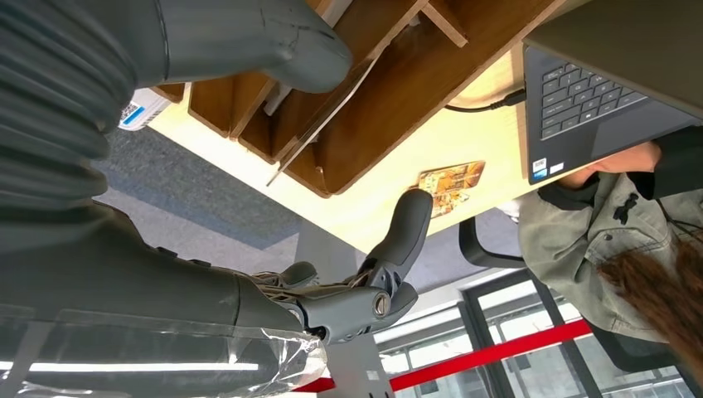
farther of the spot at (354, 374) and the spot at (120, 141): the spot at (120, 141)
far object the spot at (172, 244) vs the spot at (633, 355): the spot at (172, 244)
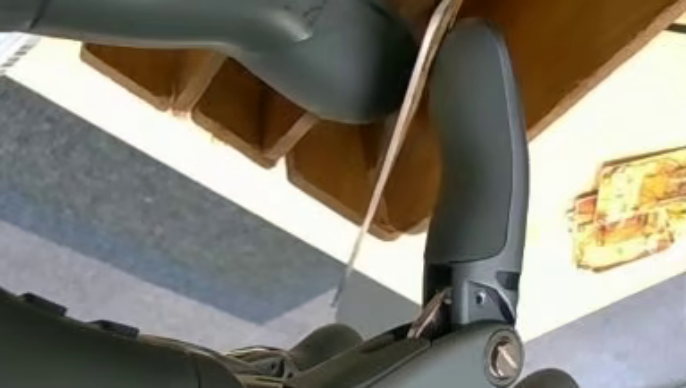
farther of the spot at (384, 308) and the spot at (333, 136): the spot at (384, 308)
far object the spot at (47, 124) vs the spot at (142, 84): the spot at (47, 124)
